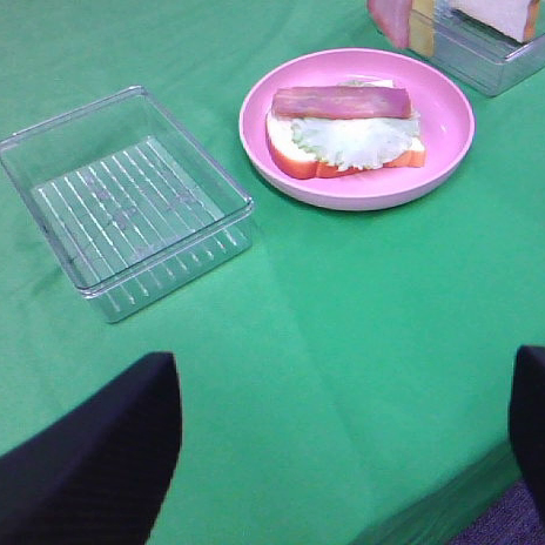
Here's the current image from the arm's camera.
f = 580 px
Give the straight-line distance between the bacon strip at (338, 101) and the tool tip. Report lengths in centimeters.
44.2 centimetres.

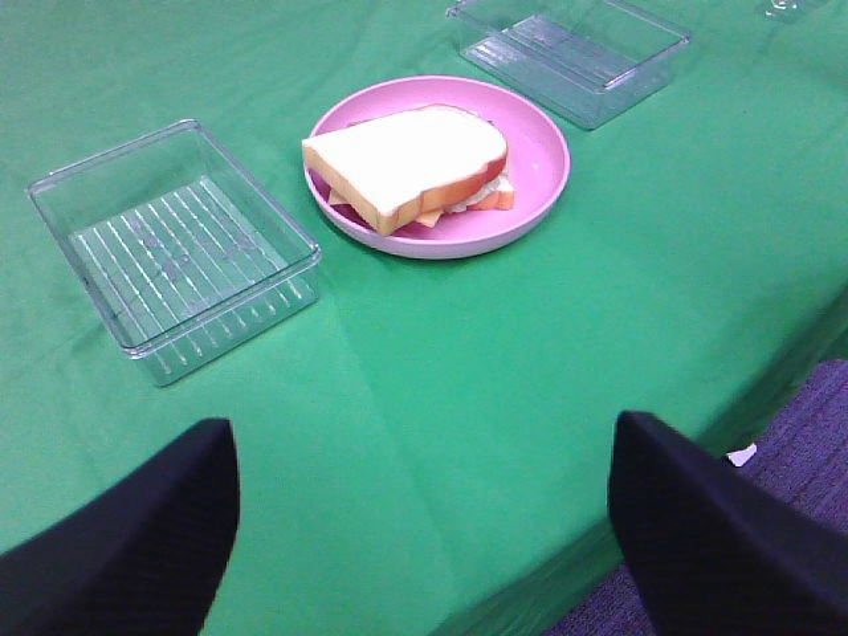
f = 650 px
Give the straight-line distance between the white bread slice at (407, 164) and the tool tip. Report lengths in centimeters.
38.6 centimetres.

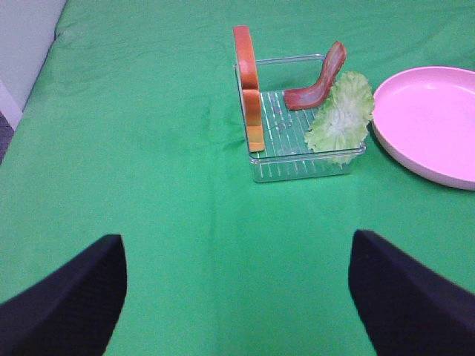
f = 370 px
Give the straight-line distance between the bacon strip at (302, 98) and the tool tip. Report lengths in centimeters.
44.8 centimetres.

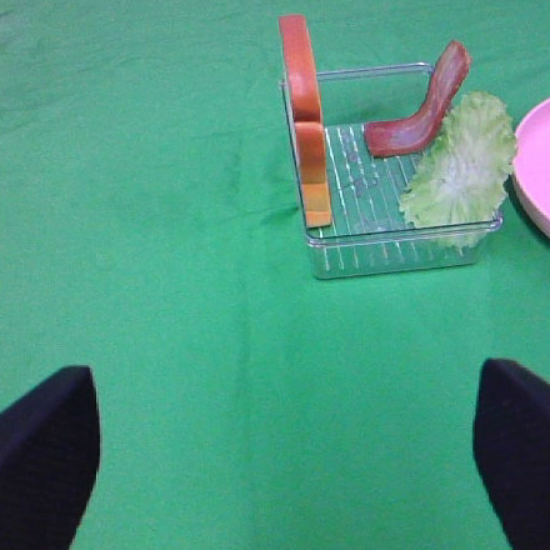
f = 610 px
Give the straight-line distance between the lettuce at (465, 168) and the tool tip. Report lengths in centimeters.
37.5 centimetres.

